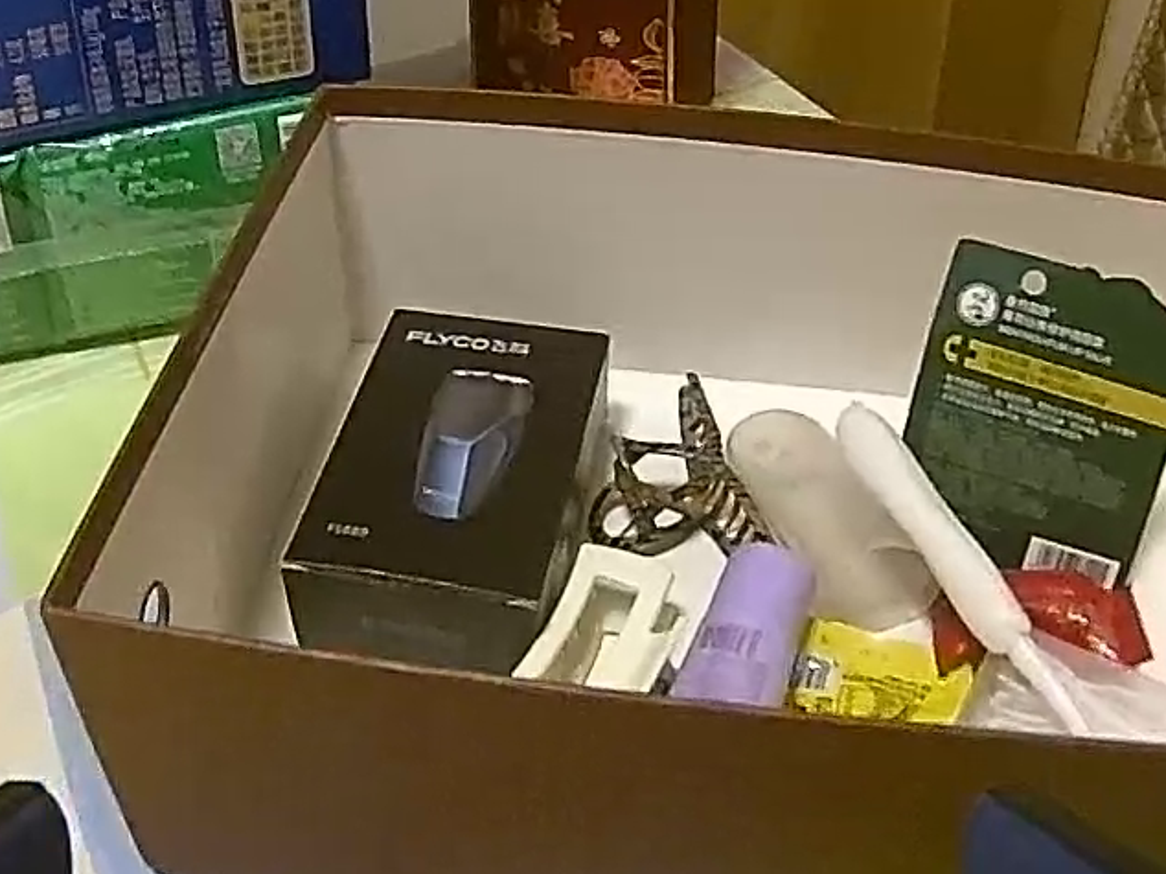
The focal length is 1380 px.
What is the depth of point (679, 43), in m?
0.616
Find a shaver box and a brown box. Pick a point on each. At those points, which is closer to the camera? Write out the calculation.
Shaver box: pixel (469, 459), depth ≈ 44.2 cm
Brown box: pixel (765, 258), depth ≈ 49.2 cm
Comparison: 44.2 < 49.2
Answer: shaver box
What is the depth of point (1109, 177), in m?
0.443
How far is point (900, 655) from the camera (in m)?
0.423
